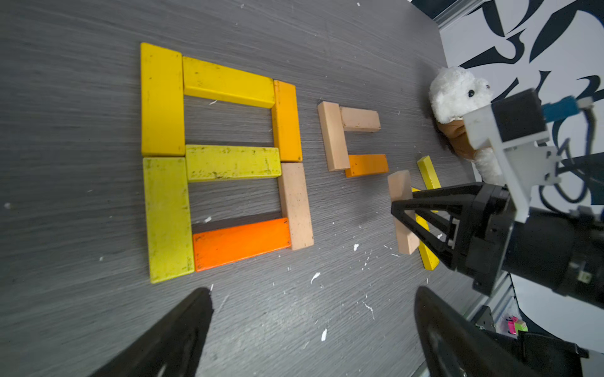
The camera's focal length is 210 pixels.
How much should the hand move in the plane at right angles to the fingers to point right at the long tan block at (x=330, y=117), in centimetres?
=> right by 3.2 / up by 3.1
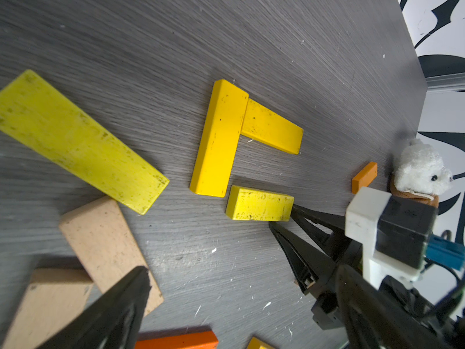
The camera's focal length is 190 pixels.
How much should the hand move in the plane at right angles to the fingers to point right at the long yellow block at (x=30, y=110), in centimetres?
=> left by 10.2 / up by 6.8
